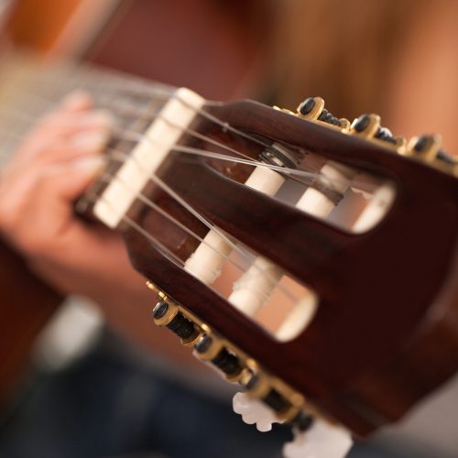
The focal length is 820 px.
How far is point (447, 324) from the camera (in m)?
0.28
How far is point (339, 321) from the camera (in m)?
0.31
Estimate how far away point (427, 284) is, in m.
0.29
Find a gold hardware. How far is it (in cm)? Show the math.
Pixel: (242, 358)
Endpoints: (147, 285), (322, 417)
Size in the image = √((322 − 147)² + (417 − 285)²) = 219 px
Real size ≈ 9.0 cm
Depth = focal length × real size ÷ size in the image = 820 × 9.0 ÷ 219 = 33.7 cm
